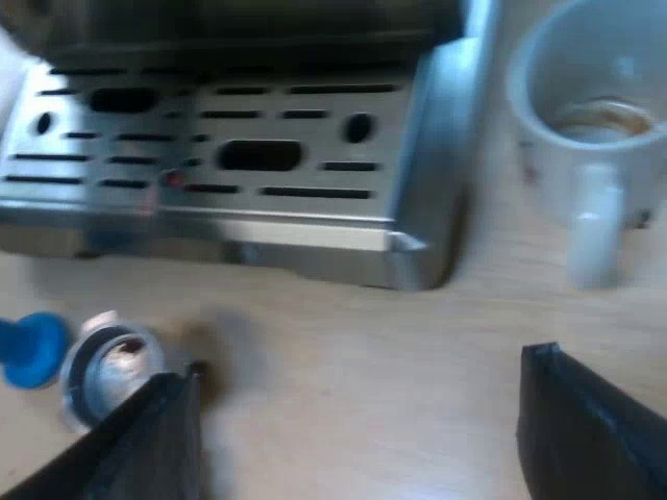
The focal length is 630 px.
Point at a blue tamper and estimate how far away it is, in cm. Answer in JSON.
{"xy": [31, 349], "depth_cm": 41.8}
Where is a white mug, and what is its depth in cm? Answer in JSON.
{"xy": [584, 115], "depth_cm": 35.8}
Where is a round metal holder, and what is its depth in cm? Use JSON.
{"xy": [109, 365], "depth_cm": 35.5}
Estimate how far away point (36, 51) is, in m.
0.44
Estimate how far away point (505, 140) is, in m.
0.38
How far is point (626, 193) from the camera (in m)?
0.30
